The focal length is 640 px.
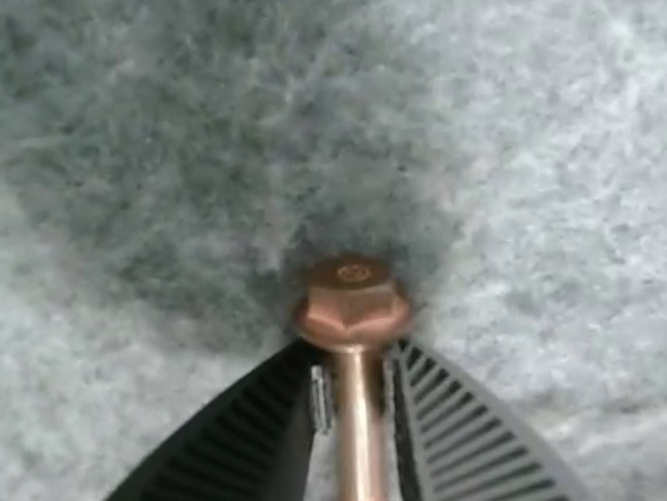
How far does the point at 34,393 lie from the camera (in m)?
0.113

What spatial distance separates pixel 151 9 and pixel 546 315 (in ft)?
0.263

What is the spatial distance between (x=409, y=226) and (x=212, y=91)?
0.038 meters

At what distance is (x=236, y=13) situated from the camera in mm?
94

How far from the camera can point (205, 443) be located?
94 millimetres

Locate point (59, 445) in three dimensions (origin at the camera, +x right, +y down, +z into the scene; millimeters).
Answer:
(-49, 35, 117)

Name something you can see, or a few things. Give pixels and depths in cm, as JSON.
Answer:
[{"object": "copper hex-head bolt", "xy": [354, 304], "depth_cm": 10.1}]

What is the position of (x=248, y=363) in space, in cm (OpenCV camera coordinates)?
(-1.5, 2.0, 11.2)

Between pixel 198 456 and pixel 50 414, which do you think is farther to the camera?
pixel 50 414

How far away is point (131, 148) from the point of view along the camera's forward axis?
0.328 feet

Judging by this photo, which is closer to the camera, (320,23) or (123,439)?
(320,23)

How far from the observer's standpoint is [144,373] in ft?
0.370

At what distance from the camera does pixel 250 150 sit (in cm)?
10.0

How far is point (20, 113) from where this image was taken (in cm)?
9.8

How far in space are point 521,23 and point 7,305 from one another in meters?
0.093

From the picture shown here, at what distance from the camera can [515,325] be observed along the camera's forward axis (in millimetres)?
111

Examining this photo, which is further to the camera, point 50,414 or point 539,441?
point 50,414
